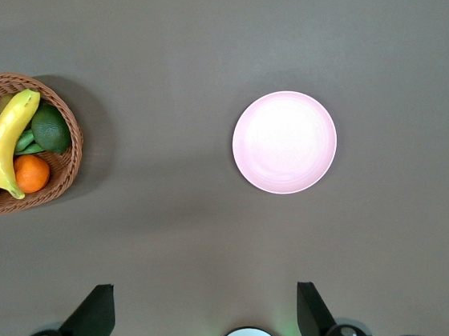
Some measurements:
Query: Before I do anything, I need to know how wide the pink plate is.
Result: 7.8 inches
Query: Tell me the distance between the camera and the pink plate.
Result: It's 23.8 inches away.
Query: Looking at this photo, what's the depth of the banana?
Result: 20.8 inches or so.
